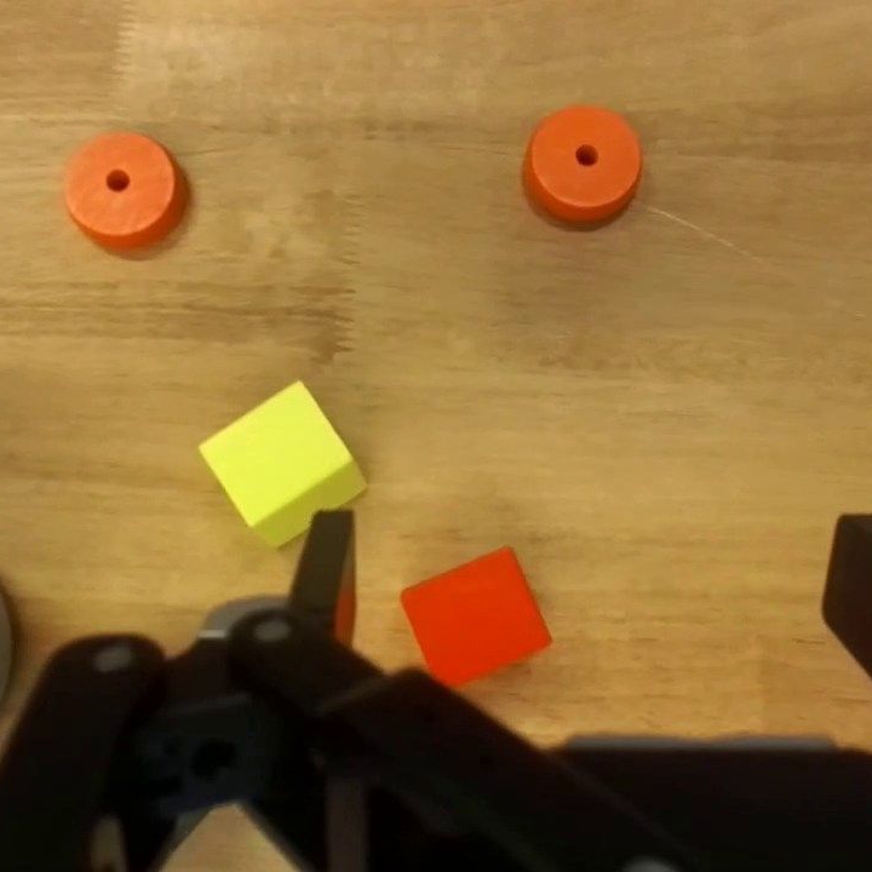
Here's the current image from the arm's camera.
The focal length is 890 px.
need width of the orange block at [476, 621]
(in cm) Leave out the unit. 3.2
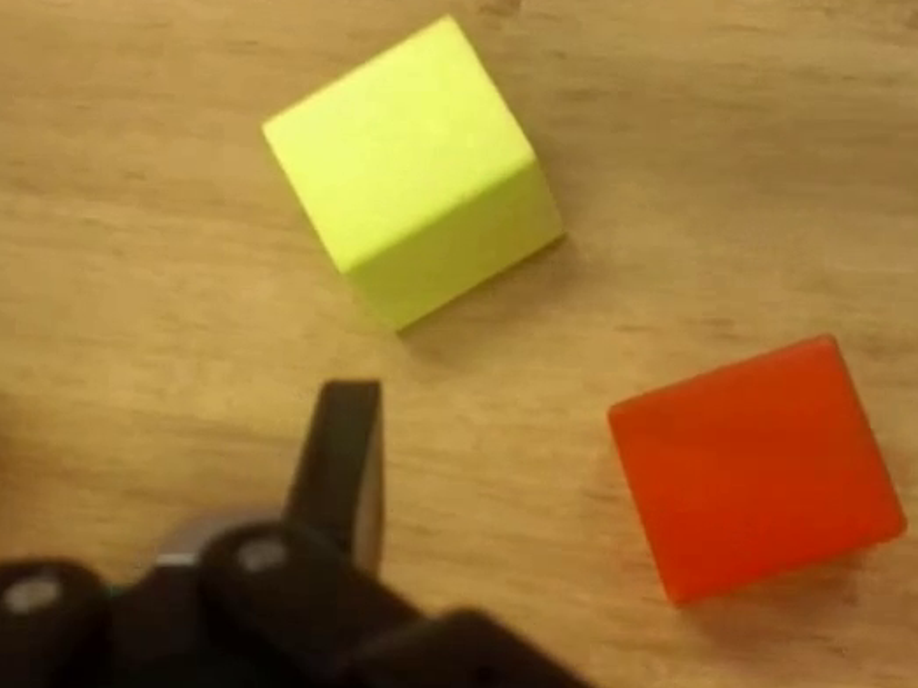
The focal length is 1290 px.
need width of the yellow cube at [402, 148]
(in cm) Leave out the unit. 3.3
